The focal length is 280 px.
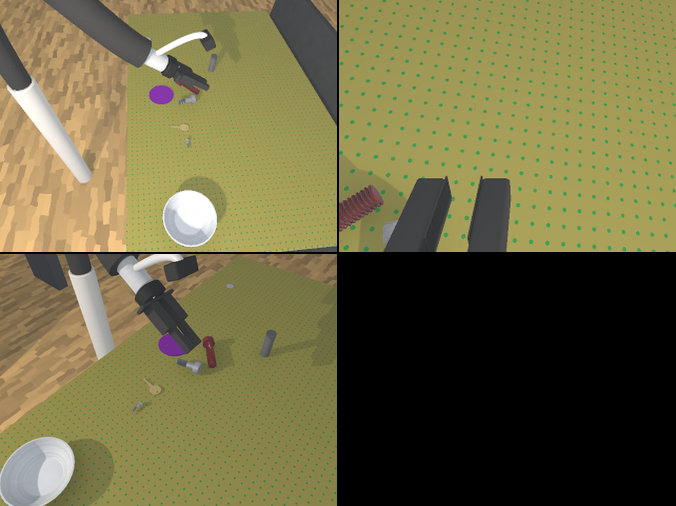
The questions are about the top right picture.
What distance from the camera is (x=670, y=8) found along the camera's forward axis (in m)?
0.371

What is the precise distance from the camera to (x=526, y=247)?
25.1 centimetres

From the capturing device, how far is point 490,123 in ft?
0.943

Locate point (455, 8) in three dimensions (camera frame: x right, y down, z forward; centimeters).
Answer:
(-6.1, -13.9, 33.3)

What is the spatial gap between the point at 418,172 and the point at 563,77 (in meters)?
0.180

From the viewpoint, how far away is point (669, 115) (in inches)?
12.19

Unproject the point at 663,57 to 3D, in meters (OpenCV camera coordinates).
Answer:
(0.201, -0.088, 0.339)

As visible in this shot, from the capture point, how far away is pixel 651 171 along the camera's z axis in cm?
28.4

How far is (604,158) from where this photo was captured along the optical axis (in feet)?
0.936

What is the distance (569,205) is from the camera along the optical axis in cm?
26.6

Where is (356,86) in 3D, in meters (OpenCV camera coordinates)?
(-0.145, -0.039, 0.289)

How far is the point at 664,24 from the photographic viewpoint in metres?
0.359

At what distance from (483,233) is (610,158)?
0.693ft

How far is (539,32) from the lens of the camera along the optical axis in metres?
0.333
